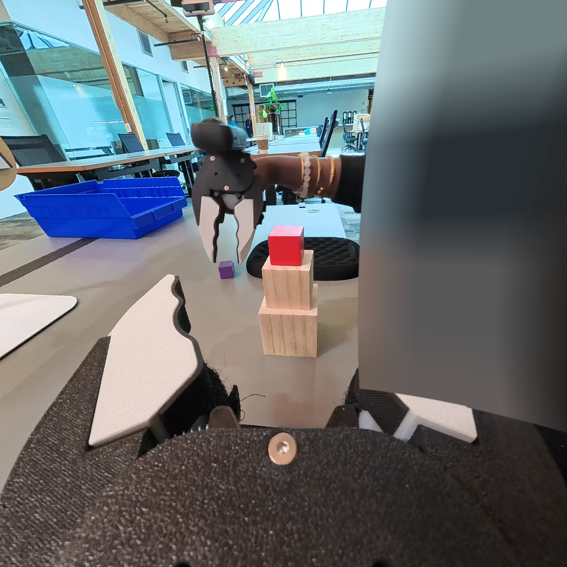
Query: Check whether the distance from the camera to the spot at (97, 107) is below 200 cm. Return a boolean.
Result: false
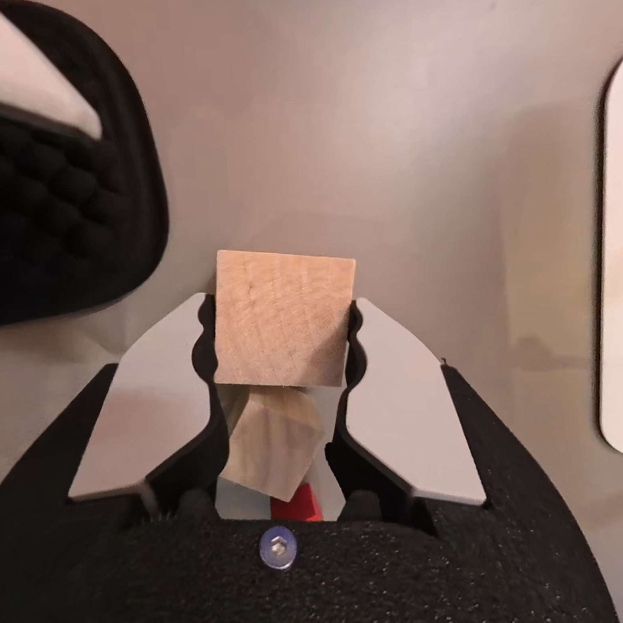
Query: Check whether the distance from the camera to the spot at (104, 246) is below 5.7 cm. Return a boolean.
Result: false
